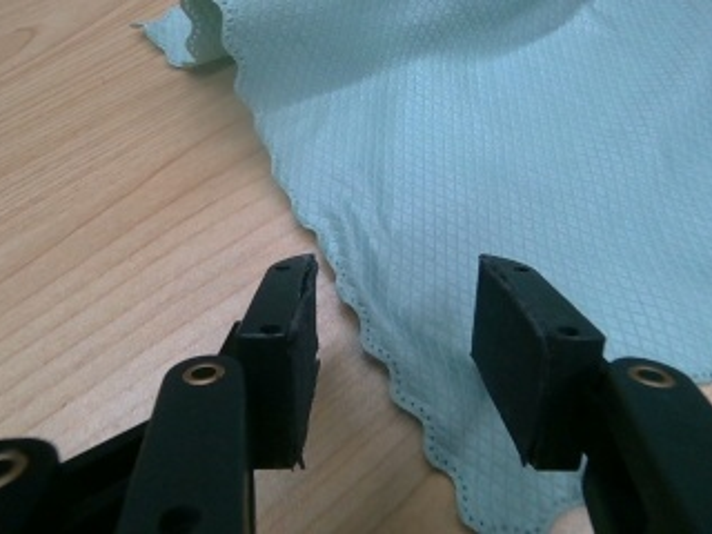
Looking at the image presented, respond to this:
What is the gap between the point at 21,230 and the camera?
13.9 cm

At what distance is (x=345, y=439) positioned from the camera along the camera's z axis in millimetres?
107

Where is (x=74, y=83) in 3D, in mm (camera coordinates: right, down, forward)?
(-100, -65, 168)

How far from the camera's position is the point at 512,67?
161 mm

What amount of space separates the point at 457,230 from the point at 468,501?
0.067 metres

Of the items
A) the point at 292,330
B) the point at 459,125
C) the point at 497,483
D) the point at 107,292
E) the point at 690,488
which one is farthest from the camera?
the point at 459,125

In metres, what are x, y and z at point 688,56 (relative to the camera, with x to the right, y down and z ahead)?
(0.109, -0.069, 0.159)

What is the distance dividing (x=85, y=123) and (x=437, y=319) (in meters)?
0.131

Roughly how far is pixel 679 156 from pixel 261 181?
0.400 ft

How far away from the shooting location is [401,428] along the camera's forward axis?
0.354 ft

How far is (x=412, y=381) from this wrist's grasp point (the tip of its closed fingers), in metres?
0.020

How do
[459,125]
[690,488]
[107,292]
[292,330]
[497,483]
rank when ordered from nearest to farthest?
[690,488]
[292,330]
[497,483]
[107,292]
[459,125]

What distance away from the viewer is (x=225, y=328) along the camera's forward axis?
122 millimetres

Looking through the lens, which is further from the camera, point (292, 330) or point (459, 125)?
point (459, 125)

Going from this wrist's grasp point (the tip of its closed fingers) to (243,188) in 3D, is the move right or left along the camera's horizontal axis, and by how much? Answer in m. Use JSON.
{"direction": "left", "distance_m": 0.041}

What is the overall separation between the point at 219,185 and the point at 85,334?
0.180ft

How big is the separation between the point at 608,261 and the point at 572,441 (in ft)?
0.226

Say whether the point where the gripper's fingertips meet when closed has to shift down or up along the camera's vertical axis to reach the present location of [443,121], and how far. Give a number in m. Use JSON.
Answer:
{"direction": "up", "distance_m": 0.053}

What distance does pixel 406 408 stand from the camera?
110 millimetres

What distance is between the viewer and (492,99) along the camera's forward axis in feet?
0.508

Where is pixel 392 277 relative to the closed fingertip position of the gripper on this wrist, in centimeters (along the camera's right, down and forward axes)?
(0.1, -0.5, 1.3)

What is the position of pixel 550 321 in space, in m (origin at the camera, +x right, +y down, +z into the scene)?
(0.029, 0.008, 0.072)

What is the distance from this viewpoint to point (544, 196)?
0.136 meters

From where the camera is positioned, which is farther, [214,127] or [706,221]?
[214,127]

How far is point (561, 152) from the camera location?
14.3 centimetres

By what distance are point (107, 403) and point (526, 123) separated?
140 mm
